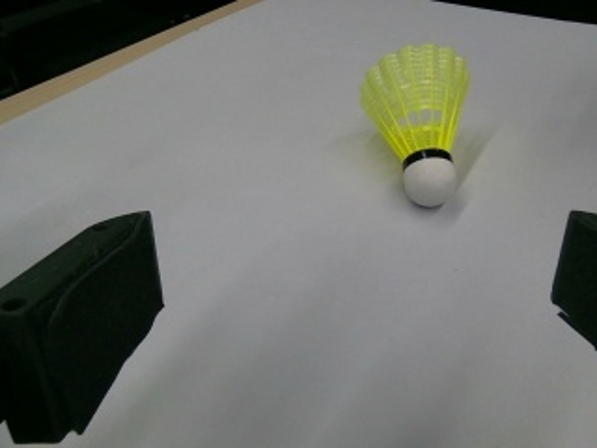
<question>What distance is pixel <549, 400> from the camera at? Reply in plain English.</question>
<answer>Relative to the camera, pixel <549, 400> sits at a depth of 13.8 centimeters.</answer>
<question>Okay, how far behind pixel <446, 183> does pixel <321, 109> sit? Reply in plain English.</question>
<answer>Along the viewing axis, pixel <321, 109> lies beyond pixel <446, 183> by 9.4 centimeters.</answer>
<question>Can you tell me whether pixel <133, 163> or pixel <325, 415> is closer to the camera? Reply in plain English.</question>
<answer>Pixel <133, 163> and pixel <325, 415> differ in depth, and the closer of them is pixel <325, 415>.</answer>
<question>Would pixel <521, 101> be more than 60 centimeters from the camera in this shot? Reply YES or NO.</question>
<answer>NO</answer>
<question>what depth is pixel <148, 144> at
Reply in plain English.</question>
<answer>Pixel <148, 144> lies at roughly 28.0 centimeters from the camera.</answer>
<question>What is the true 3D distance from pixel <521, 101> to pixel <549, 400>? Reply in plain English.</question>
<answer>The estimated distance from pixel <549, 400> to pixel <521, 101> is 21.6 centimeters.</answer>
